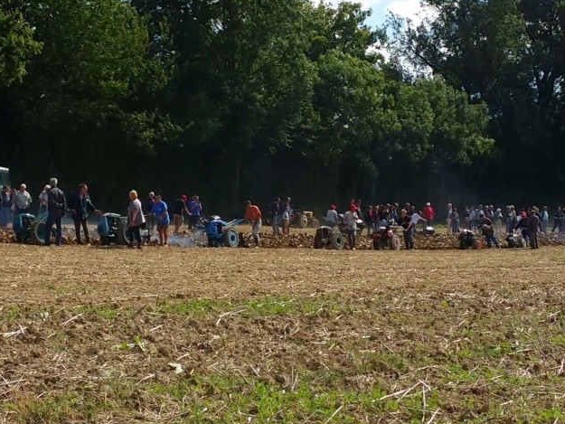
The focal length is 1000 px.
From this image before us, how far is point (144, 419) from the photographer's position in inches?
353

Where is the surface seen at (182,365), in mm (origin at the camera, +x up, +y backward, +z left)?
(-1639, -10681, 1070)

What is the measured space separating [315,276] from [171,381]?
1041cm

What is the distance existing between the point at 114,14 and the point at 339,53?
16718 mm

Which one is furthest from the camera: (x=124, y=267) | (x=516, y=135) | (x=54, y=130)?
(x=516, y=135)

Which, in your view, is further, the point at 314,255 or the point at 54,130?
the point at 54,130

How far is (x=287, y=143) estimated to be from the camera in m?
55.0

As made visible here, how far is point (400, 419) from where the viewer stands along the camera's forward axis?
9494 millimetres

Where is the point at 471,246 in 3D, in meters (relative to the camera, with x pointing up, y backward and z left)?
(-1.29, -37.51, -7.11)

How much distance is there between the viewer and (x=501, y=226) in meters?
54.9

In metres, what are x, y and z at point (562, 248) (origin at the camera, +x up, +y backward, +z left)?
(-1.38, -37.91, -10.68)

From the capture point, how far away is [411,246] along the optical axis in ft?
118

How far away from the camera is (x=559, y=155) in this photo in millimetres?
73267

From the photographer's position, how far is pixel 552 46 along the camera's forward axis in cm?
7382

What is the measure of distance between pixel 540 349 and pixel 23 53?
32.7 meters

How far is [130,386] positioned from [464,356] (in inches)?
172

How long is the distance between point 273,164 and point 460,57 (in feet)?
71.8

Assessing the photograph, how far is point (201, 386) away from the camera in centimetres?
998

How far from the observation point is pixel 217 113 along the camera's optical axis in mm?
50273

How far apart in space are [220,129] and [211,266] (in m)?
30.8

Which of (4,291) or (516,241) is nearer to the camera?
(4,291)

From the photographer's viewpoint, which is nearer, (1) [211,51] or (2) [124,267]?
(2) [124,267]

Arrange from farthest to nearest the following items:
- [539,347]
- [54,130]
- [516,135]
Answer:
[516,135]
[54,130]
[539,347]
